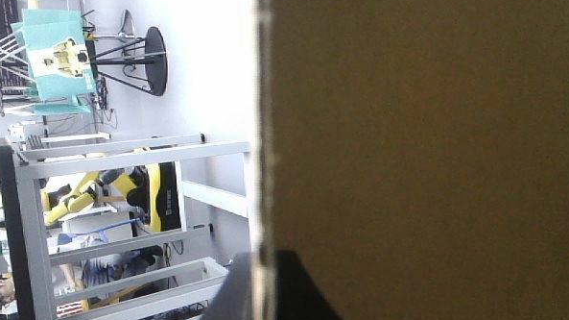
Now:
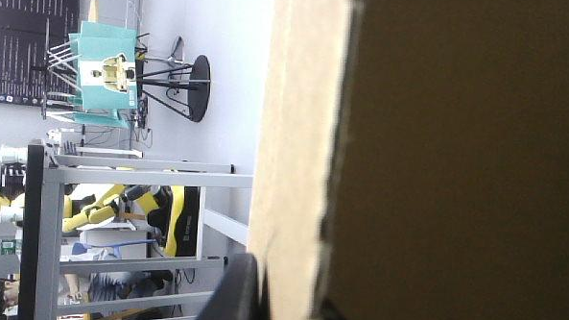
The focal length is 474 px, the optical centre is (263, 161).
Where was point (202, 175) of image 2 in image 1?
[175, 149]
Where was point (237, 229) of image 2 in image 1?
[218, 196]
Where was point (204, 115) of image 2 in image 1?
[166, 88]
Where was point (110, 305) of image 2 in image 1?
[106, 287]
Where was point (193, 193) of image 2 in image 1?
[168, 168]
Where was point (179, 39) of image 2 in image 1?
[126, 13]
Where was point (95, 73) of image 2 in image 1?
[46, 62]
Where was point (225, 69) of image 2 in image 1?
[179, 38]
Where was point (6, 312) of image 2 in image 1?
[4, 311]
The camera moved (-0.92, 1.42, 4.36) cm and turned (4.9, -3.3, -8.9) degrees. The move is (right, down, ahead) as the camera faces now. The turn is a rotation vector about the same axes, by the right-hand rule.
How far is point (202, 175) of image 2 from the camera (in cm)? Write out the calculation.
Match in image 1: (175, 149)
Lens distortion: small
With the camera's turn undone = (175, 149) rotated by (-4.9, 3.3, 8.9) degrees = (203, 178)
Parallax in y = 178 - 175 = 3 px, too small to triangulate
Depth: about 180.5 cm
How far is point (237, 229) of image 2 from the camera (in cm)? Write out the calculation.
Match in image 1: (218, 196)
Lens distortion: small
With the camera's turn undone = (218, 196) rotated by (-4.9, 3.3, 8.9) degrees = (237, 231)
Parallax in y = 231 - 229 = 2 px, too small to triangulate
Depth: about 239.1 cm
